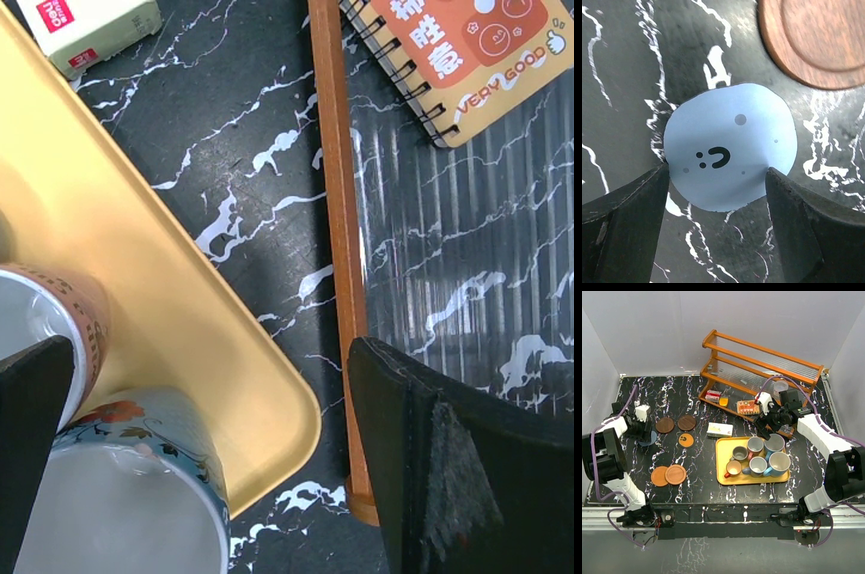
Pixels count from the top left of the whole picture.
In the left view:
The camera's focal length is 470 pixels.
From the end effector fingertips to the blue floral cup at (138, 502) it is 5 inches.
